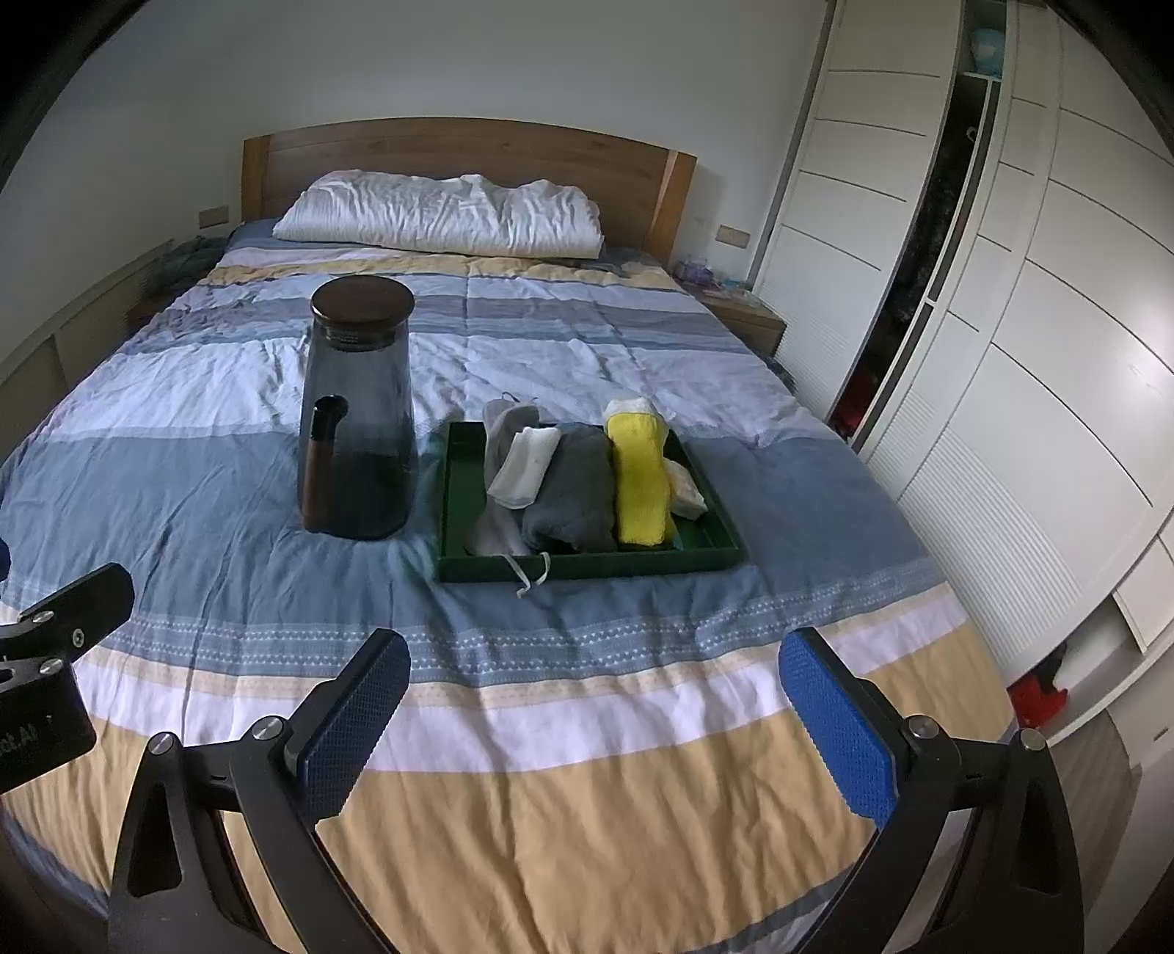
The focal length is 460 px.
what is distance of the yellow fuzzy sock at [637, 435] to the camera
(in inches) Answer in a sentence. The yellow fuzzy sock at [637, 435] sits 19.9 inches from the camera.
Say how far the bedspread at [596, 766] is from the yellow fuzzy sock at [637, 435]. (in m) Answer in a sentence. The Euclidean distance from the bedspread at [596, 766] to the yellow fuzzy sock at [637, 435] measures 0.342 metres.
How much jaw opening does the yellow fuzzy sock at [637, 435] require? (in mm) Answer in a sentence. From the image, the width of the yellow fuzzy sock at [637, 435] is estimated at 54 millimetres.
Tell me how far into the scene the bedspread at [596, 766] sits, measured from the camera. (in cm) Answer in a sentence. The bedspread at [596, 766] sits 29.8 centimetres from the camera.
